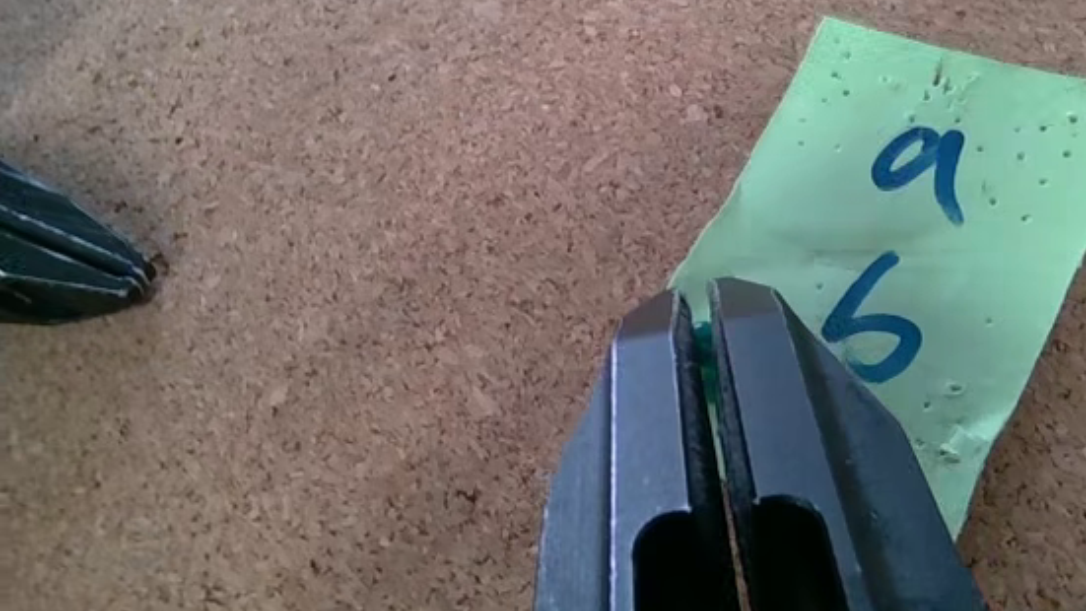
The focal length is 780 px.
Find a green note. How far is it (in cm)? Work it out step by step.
Pixel: (921, 253)
Opposite edges: (738, 179), (1053, 323)
Apparent size = √((1053 - 738)² + (323 - 179)²) = 346 px
Actual size ≈ 5.4 cm
Depth = focal length · actual size / apparent size = 780 · 5.4 / 346 = 12.2 cm
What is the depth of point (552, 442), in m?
0.12
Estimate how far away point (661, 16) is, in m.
0.15
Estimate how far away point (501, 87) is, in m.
0.15
